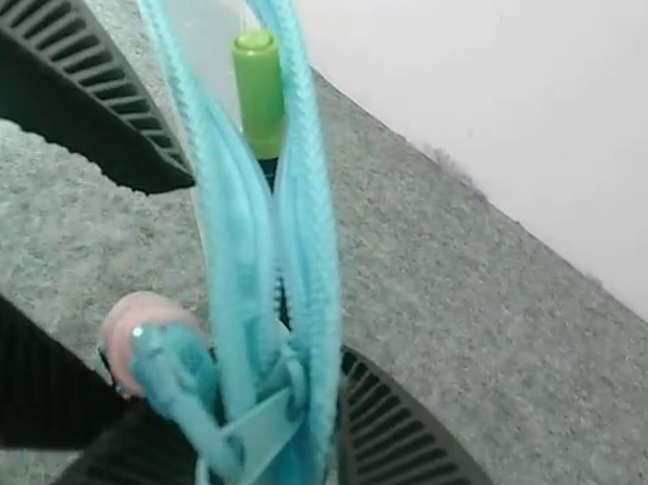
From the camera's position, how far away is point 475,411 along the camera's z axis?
0.31m

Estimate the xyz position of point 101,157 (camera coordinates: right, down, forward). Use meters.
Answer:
(-0.052, -0.020, 0.133)

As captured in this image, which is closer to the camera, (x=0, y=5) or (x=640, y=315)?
(x=0, y=5)

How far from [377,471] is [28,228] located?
0.865 ft

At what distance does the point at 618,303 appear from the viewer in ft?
1.34

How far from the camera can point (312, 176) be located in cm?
10.3

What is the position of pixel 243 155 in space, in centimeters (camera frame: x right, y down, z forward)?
(-1.5, -1.6, 10.6)

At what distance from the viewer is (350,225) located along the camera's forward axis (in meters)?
0.37

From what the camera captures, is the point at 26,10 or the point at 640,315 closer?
the point at 26,10

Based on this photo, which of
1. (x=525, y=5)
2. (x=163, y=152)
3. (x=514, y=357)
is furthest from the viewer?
(x=525, y=5)

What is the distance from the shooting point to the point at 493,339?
349 mm

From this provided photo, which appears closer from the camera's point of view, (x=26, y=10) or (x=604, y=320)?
(x=26, y=10)

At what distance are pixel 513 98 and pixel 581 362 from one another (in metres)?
0.21

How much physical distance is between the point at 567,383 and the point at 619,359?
2.13 inches

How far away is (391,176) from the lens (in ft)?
1.38

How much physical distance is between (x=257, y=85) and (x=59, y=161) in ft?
0.83

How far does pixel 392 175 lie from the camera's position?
423 millimetres

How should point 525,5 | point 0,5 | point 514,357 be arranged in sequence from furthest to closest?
point 525,5, point 514,357, point 0,5

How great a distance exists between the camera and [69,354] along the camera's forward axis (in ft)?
0.32

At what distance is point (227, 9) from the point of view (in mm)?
481

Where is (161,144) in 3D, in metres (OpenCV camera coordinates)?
(-0.038, -0.023, 0.134)

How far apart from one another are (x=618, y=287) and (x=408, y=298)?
0.670 ft

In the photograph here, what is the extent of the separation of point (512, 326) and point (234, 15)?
0.33 meters
